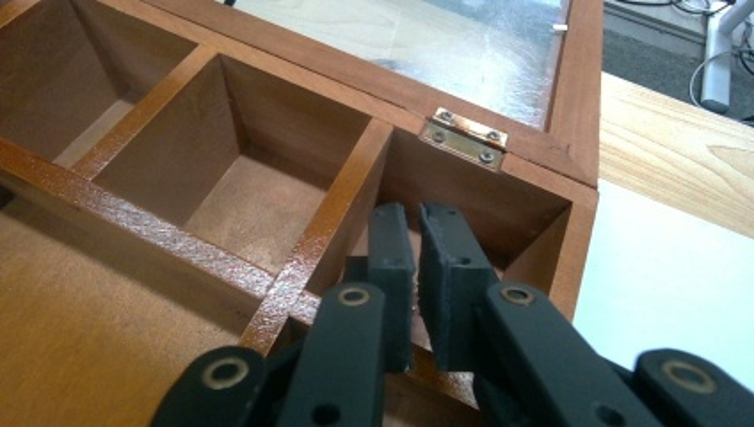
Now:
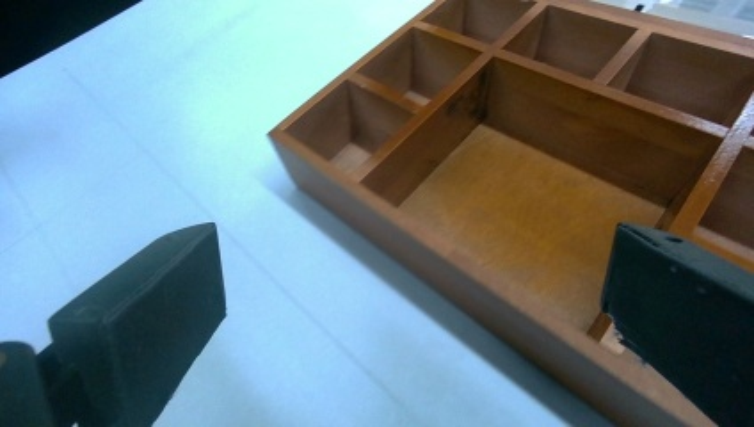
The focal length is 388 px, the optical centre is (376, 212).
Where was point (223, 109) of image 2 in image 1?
out of view
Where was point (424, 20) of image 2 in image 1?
out of view
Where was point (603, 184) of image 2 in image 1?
[189, 316]
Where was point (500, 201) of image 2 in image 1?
out of view
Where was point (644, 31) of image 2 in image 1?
[206, 50]
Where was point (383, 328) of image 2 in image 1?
out of view
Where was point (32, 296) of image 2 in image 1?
out of view
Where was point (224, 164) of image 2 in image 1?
out of view
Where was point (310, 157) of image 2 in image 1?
out of view
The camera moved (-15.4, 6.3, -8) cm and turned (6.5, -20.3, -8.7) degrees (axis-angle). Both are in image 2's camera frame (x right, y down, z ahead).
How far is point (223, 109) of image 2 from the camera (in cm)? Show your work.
In image 1: out of view, so can't triangulate
Depth by eye ≈ 32.3 cm
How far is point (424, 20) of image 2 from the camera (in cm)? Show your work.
In image 1: out of view, so can't triangulate
Depth by eye ≈ 26.4 cm
